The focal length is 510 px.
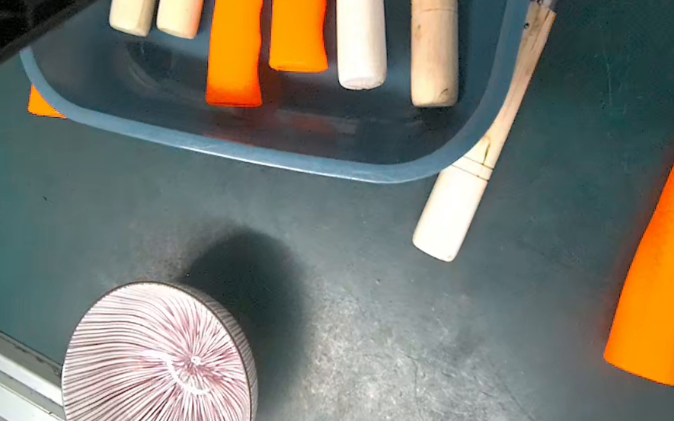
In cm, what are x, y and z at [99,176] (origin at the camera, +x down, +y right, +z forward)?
(-2.2, -16.1, 33.2)

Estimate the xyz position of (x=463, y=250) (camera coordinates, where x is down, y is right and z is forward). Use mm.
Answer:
(20, 68, 292)

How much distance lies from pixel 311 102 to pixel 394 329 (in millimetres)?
131

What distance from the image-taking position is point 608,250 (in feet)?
0.91

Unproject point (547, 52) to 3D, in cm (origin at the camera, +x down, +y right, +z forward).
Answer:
(-7.8, 10.8, 27.7)

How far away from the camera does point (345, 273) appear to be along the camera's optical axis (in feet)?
1.00

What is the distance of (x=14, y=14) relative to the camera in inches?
5.03

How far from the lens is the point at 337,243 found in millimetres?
304

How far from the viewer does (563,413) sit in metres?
0.29

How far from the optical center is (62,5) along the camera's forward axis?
0.14 m

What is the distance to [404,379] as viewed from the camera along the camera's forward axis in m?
0.30

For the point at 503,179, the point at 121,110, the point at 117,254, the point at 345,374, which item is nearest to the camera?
the point at 121,110

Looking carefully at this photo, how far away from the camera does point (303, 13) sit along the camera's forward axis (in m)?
0.28

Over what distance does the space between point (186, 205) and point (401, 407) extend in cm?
17.2

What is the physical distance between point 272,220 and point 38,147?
17.8 centimetres

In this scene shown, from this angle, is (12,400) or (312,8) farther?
(12,400)

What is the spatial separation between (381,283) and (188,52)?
0.18m

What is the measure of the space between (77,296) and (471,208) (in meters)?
0.26

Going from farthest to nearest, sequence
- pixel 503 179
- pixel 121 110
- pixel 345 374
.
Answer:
pixel 345 374 > pixel 503 179 > pixel 121 110

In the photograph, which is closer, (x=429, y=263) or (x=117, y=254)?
(x=429, y=263)

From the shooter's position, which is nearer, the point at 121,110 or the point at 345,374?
the point at 121,110

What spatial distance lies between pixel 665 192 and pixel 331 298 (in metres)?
0.18

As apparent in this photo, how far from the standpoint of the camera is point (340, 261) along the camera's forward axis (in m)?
0.30
